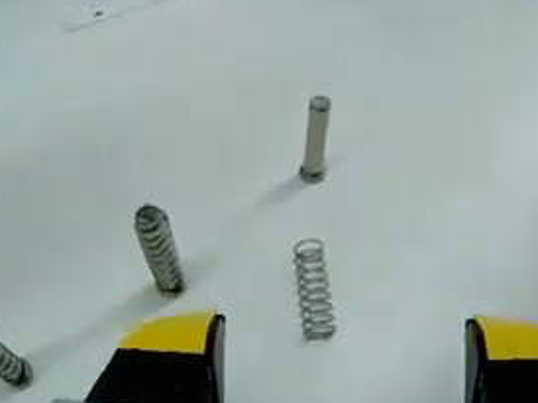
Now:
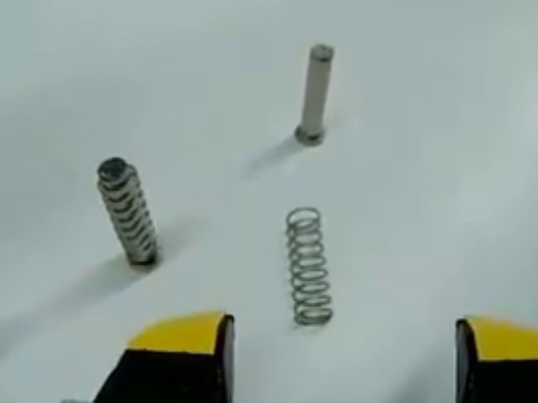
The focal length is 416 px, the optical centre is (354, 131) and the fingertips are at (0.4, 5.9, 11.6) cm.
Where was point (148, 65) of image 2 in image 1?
[160, 110]
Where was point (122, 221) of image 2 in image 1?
[155, 256]
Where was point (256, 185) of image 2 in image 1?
[265, 220]
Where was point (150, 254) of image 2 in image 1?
[177, 283]
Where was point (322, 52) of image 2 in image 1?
[320, 103]
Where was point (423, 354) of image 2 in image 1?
[424, 363]
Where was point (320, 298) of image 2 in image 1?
[324, 316]
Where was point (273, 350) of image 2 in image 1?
[283, 362]
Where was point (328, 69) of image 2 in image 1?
[326, 118]
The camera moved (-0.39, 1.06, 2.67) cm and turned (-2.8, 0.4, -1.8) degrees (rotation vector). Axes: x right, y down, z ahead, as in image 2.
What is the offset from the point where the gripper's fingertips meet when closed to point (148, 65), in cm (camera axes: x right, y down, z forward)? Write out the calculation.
Same point in image 1: (160, 110)
Lens distortion: too large to triangulate
Depth ≈ 25.9 cm
Right of the camera ≈ -14.2 cm
Down from the camera ≈ -4.5 cm
From the fingertips = (right, down, depth) - fingertips = (-14.2, -4.5, 25.9) - (0.4, 5.9, 11.6) = (-14.6, -10.4, 14.3) cm
Between the fingers? no
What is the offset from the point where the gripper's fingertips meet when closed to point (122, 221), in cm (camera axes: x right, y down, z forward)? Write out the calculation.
Same point in image 1: (155, 256)
Lens distortion: large, but it has little effect on this depth
Without the rotation = (155, 256) rotated by (2.8, -0.4, 1.8) degrees = (151, 228)
Disparity in x = 151 - 122 = 29 px
Pixels from centre = 151 - 354 = -203 px
Depth = (focal length × move right - pixels from centre × move ahead) / disparity = (416 × (-0.39) - (-203) × 2.67) / 29 = (-162.24 - (-542.01)) / 29 = 379.77 / 29 = 13.1 cm
Right of the camera ≈ -8.4 cm
Down from the camera ≈ 3.2 cm
From the fingertips = (right, down, depth) - fingertips = (-8.4, 3.2, 13.1) - (0.4, 5.9, 11.6) = (-8.8, -2.7, 1.5) cm
Between the fingers? no
